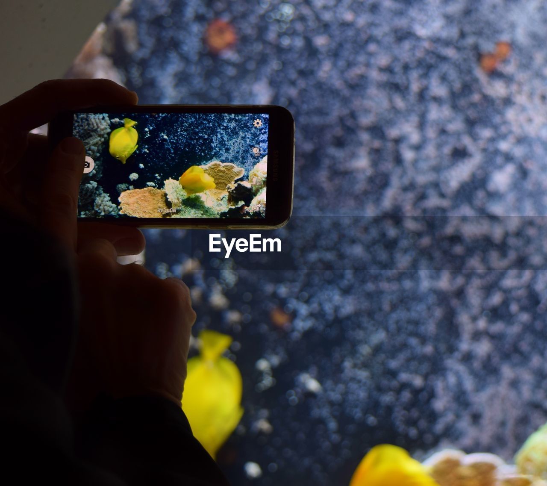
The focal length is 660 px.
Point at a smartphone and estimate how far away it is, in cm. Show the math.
Location: (183, 166)
Edges: (50, 144), (293, 172)
Size in the image = sqrt((293 - 50)**2 + (172 - 144)**2) = 245 px
Physical size ~ 14.0 cm
Depth = focal length * physical size / size in the image = 660 * 14.0 / 245 = 37.7 cm
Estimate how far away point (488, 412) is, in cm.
46.1
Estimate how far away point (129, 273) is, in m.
0.312
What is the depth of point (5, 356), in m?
0.232
